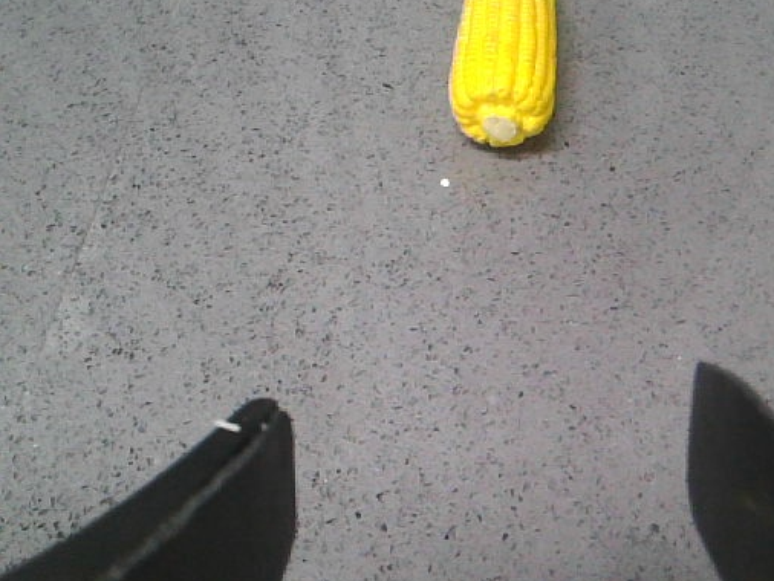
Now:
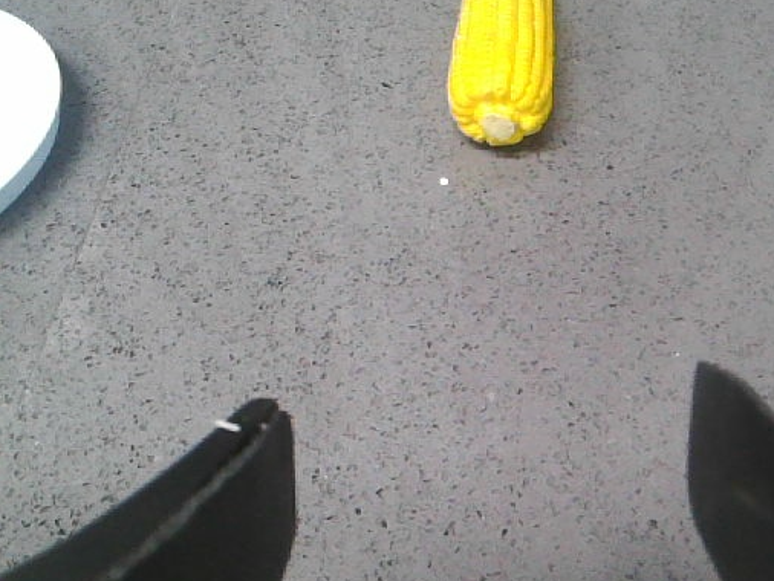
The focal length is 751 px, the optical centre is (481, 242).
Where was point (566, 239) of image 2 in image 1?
[568, 241]
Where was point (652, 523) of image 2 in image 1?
[653, 528]
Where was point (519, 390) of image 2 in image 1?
[520, 393]
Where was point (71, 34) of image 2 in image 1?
[71, 34]
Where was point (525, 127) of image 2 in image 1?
[527, 129]
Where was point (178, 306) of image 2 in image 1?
[178, 308]
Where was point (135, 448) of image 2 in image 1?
[134, 451]
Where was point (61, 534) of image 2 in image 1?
[60, 537]
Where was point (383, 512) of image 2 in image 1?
[383, 516]
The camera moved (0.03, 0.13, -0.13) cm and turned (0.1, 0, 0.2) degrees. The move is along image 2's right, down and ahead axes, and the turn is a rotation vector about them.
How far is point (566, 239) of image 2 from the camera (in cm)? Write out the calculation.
Same point in image 1: (568, 241)
Lens distortion: small
With the camera's turn undone = (568, 241) rotated by (-0.1, 0, -0.2) degrees = (568, 242)
Shift in y = 242 - 239 = 3 px, too small to triangulate
Depth ≈ 34.5 cm
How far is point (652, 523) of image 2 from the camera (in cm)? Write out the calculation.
Same point in image 1: (653, 528)
Lens distortion: small
With the camera's turn undone = (653, 528) rotated by (-0.1, 0, -0.2) degrees = (654, 529)
Shift in y = 529 - 523 = 6 px, too small to triangulate
Depth ≈ 26.8 cm
